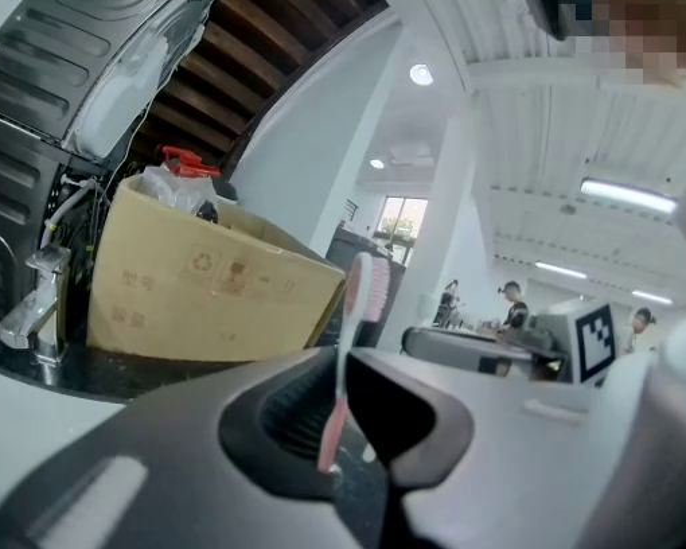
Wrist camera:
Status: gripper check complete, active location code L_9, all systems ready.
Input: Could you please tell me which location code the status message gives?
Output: The location code is L_9.
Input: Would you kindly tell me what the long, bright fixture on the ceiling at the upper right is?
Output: It is a ceiling light.
Input: What's the distance from my viewpoint to pixel (x=514, y=224) (cm)? Roughly is fine. Don't use digits.
Output: Three hundred three centimetres.
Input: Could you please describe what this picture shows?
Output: A gripper holds a pink and white toothbrush in a bright indoor workspace, with an open box on the left and a couple of people in the background.
Input: What's farther from the viewpoint: pixel (x=332, y=89) or pixel (x=283, y=86)?
Output: Pixel (x=283, y=86).
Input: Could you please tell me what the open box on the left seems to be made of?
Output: It seems to be made of brown cardboard.
Input: What is the depth value of the toothbrush located at (x=343, y=349) (cm)? Roughly is fine. Don't use digits.
Output: Eleven centimetres.
